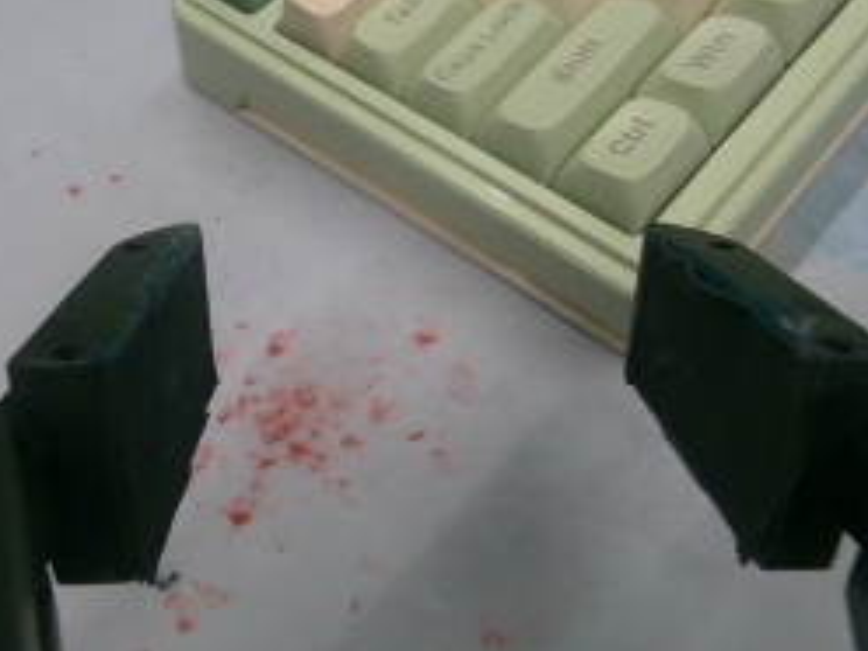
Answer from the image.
If the photo were rotated 360 degrees, which side would the keyboard at pixel (565, 75) end up on, right or left?
Answer: right
Suppose a robot must pull the Ctrl key at pixel (645, 148), not push it, so it ends up further off-centre in the image. Which side of the Ctrl key at pixel (645, 148) should the gripper hold, left or right?
Answer: right
Which side of the Ctrl key at pixel (645, 148) would you tap to send it away from the middle of the picture, left or right?
Answer: left
